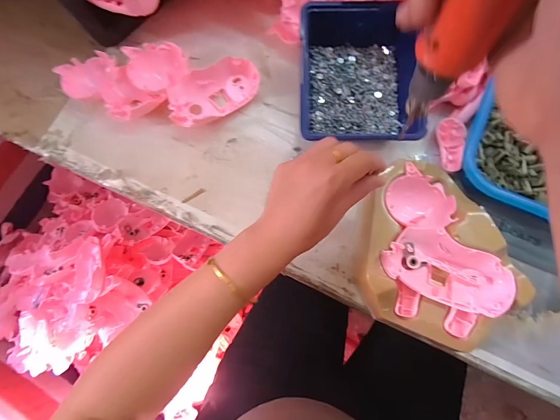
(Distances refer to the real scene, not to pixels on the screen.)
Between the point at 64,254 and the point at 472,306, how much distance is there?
0.726 meters

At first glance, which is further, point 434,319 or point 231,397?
point 231,397

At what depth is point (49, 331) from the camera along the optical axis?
22.24 inches

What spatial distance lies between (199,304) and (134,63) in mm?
299

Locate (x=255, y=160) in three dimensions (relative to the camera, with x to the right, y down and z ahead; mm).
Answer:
(-32, -67, 367)

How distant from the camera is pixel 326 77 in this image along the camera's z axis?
0.358 metres

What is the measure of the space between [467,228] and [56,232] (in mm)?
900

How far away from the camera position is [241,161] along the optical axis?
14.39 inches

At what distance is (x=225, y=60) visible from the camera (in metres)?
0.364

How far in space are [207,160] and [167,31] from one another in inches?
8.87

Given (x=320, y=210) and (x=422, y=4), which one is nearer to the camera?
(x=422, y=4)

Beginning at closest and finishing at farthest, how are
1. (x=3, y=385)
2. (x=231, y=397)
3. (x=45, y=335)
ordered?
(x=231, y=397) → (x=45, y=335) → (x=3, y=385)

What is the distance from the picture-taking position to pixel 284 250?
0.238 meters

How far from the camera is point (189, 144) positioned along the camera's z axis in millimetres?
363

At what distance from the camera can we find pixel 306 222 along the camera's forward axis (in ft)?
0.758

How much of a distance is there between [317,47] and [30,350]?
0.788m

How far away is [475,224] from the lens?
28.6 cm

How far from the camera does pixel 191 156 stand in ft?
1.184

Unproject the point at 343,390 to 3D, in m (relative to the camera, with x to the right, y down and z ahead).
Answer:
(0.107, 0.301, 0.472)

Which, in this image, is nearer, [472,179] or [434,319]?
[472,179]

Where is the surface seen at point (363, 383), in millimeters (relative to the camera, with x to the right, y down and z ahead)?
(140, 291, 473)

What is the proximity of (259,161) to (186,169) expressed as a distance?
0.095 m

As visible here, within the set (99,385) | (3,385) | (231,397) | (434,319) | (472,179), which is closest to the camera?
(99,385)
